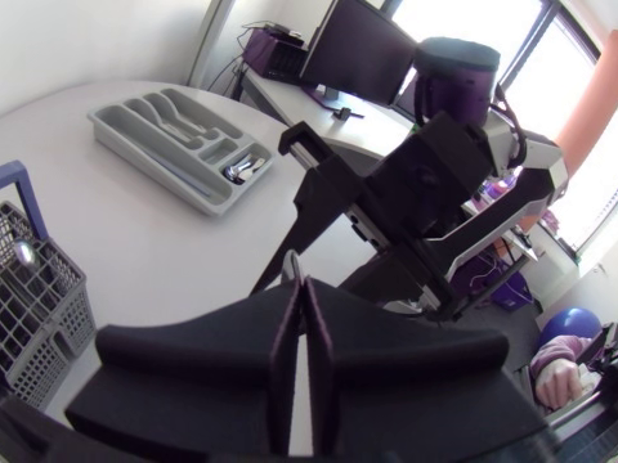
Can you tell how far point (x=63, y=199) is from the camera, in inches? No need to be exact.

Approx. 14 in.

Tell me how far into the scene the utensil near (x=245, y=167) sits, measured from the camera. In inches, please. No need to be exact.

Approx. 24 in.

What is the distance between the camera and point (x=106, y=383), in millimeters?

Approx. 35 mm.

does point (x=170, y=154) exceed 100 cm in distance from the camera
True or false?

False.

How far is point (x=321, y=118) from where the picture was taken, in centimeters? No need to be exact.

Approx. 115 cm.

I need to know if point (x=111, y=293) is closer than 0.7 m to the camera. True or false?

True.

